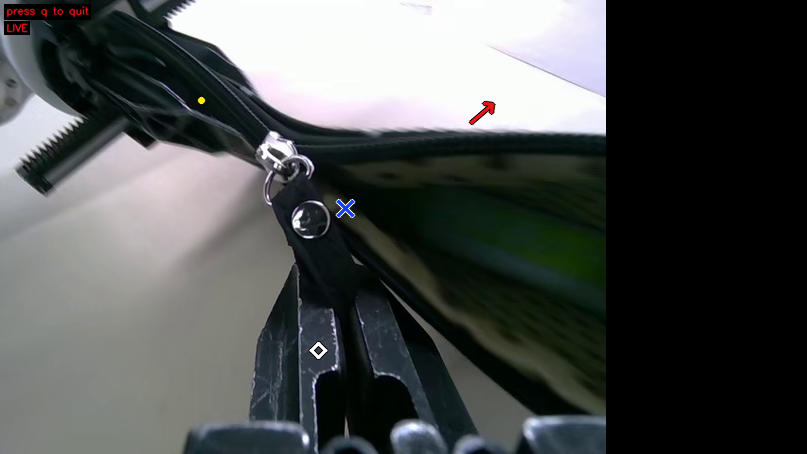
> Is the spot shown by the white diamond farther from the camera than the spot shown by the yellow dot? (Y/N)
N
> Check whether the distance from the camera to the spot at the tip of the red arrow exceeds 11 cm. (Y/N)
Y
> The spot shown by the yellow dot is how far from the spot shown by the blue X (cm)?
4.8 cm
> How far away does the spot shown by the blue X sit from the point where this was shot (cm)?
8.6 cm
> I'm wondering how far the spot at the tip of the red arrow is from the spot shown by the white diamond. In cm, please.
21.1 cm
